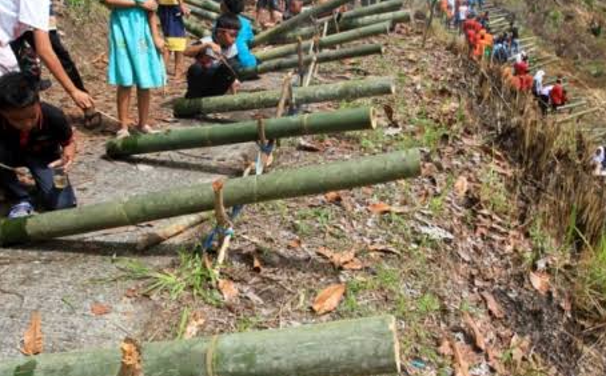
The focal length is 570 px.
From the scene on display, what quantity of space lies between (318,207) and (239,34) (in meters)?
3.21

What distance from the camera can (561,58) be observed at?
31424mm

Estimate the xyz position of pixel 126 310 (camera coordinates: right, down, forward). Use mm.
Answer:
(-975, 673, 3108)

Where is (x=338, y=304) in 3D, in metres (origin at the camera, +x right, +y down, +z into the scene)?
(0.22, 0.71, 3.47)

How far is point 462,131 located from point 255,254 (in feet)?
11.5

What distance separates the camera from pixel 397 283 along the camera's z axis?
149 inches

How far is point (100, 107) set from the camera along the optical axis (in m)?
6.57

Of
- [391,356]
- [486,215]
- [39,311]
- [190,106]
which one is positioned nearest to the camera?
[391,356]

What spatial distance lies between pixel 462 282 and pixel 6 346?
116 inches

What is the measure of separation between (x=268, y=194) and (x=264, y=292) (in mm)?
610

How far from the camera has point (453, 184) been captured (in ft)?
17.2

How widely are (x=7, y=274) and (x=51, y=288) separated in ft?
1.13

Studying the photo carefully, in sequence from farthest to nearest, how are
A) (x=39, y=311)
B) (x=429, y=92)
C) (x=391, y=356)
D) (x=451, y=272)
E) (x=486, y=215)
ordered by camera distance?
(x=429, y=92) → (x=486, y=215) → (x=451, y=272) → (x=39, y=311) → (x=391, y=356)

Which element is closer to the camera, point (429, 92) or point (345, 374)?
point (345, 374)

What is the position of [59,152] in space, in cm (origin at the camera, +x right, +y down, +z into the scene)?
(-171, -25, 397)

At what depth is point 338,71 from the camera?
8.55m

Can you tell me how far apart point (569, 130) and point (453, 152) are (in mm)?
3013

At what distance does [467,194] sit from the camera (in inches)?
204

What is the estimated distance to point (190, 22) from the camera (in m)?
10.2

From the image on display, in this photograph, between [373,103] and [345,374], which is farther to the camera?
[373,103]

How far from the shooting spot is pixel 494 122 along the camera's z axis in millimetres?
6991

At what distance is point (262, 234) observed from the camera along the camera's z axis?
4038 millimetres

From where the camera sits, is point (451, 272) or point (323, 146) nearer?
point (451, 272)
